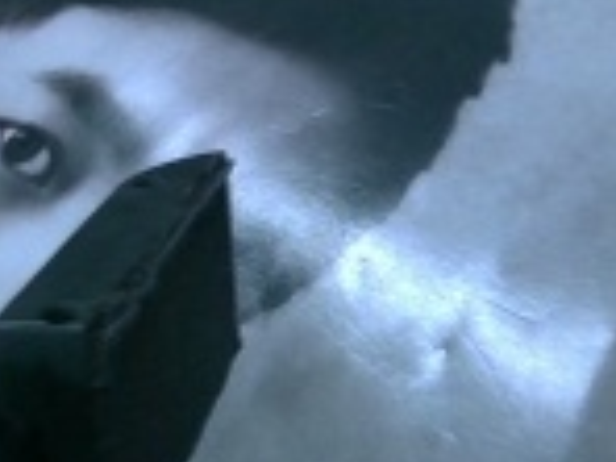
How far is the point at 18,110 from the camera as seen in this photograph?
0.483ft

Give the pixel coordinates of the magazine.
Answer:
(434, 280)

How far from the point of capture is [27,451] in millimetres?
70

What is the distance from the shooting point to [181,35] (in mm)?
148

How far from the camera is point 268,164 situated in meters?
0.120
